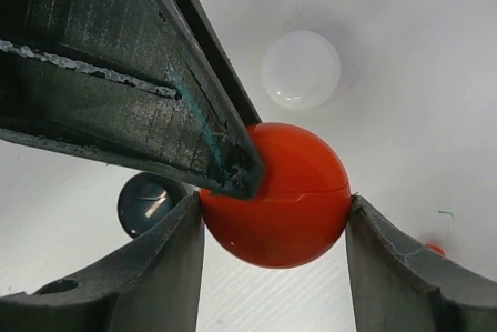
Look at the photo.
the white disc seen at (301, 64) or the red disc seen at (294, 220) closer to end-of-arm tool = red disc
